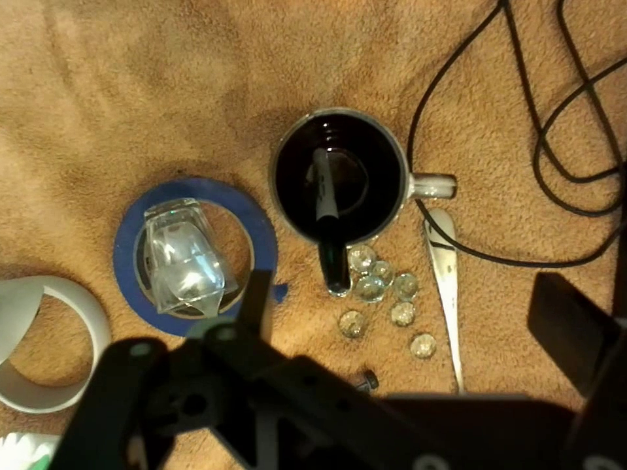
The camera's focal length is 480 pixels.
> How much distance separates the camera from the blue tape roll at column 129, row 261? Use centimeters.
31.8cm
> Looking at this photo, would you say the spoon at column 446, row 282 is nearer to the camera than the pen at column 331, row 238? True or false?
false
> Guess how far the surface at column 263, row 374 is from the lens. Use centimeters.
9.3cm
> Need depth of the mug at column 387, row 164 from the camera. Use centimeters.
27.1cm
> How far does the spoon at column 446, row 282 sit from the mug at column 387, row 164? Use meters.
0.107m
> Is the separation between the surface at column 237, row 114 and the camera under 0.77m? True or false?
true
